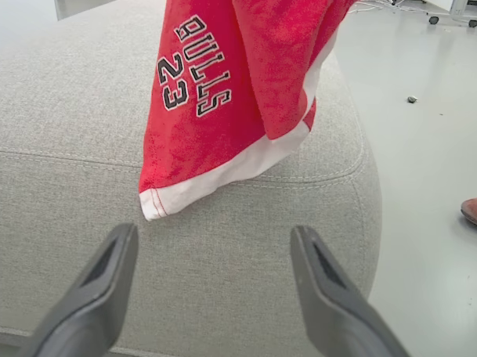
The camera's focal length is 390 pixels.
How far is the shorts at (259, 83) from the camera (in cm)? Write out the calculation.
Real span ≈ 10.5 cm
Edge pixels: (155, 68), (316, 92)
Apparent span = √((316 − 155)² + (92 − 68)²) = 163 px
Depth = focal length × real span / apparent span = 390 × 10.5 / 163 = 25.1 cm
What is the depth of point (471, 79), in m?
1.601
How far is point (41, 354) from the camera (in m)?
0.067
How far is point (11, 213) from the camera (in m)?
0.331
